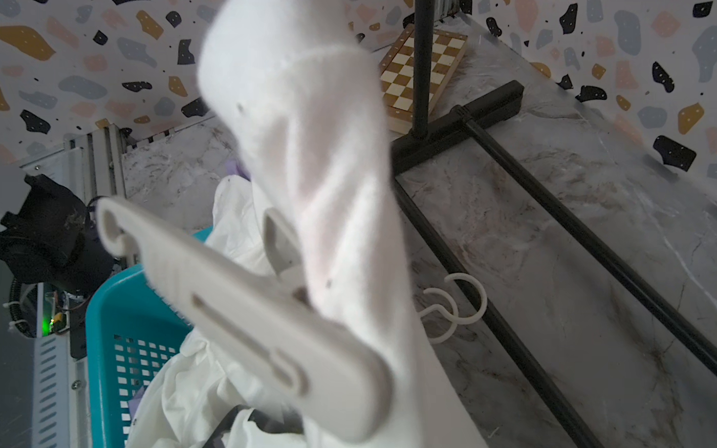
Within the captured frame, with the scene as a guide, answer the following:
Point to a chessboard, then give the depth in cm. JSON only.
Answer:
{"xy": [443, 64], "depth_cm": 60.9}

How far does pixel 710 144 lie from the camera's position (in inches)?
17.55

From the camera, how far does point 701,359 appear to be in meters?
0.326

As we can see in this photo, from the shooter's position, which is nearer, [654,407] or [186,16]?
[654,407]

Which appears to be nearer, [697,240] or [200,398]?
[200,398]

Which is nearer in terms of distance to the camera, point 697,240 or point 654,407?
point 654,407

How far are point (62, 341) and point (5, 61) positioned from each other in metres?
0.408

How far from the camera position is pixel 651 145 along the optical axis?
51.3 centimetres

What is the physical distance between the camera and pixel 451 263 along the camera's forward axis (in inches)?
16.36

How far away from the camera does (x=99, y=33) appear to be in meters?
0.569

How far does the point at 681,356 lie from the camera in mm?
345

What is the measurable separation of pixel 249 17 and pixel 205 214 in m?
0.503

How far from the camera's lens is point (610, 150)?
0.506 meters

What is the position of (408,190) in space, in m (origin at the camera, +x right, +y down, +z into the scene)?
(0.074, -0.045, 0.507)

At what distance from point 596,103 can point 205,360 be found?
665 mm

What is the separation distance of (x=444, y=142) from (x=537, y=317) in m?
0.270

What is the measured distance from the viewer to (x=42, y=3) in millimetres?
520

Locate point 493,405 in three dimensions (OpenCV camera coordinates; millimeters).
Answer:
(140, 176, 343)
